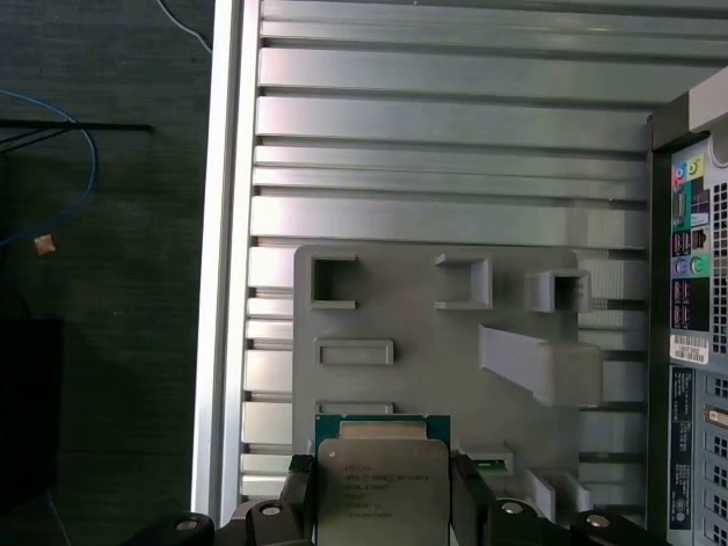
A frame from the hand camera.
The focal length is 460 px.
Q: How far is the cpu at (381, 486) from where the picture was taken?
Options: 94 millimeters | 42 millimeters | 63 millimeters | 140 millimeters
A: 140 millimeters
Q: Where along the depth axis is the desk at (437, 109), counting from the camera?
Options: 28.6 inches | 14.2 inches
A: 14.2 inches
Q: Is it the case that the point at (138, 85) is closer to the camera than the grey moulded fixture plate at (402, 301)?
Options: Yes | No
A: No
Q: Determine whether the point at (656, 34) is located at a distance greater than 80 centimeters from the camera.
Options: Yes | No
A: No
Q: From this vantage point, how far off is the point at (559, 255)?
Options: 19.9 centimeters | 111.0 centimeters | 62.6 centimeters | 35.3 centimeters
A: 35.3 centimeters
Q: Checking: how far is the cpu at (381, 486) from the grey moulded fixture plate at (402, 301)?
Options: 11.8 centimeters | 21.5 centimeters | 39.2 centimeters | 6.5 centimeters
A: 21.5 centimeters
